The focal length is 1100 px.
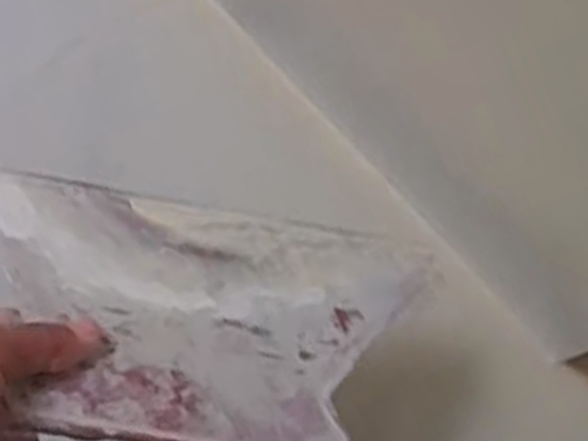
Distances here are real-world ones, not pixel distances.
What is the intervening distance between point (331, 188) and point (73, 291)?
0.19 meters

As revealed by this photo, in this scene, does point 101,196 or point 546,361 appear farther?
point 546,361

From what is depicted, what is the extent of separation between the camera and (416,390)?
607 millimetres

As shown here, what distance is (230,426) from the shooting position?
452mm

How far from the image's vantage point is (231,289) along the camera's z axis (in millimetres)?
494

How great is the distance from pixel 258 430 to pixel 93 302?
91 millimetres

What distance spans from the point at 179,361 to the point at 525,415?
23.1 centimetres

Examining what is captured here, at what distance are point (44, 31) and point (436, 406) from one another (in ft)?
1.00

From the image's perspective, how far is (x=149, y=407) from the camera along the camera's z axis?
44.8 centimetres

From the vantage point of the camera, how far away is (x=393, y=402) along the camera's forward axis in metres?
0.60

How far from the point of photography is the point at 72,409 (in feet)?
1.45

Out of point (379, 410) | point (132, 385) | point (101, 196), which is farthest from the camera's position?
point (379, 410)

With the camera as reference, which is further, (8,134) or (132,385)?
(8,134)

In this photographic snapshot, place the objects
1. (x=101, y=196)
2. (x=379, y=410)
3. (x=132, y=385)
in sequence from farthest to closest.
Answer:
(x=379, y=410)
(x=101, y=196)
(x=132, y=385)

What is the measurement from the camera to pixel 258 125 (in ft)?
2.05

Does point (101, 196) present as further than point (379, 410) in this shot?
No

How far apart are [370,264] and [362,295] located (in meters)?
0.02

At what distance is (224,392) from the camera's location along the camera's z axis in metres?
0.46

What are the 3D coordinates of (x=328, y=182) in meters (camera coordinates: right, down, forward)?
(0.018, -0.021, 0.615)

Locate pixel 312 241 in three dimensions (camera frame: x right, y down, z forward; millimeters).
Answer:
(9, 10, 525)

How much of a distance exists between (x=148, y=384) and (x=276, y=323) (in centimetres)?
6.6

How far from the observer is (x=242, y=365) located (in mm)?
471

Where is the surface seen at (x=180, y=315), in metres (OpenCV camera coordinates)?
(-0.050, 0.042, 0.480)
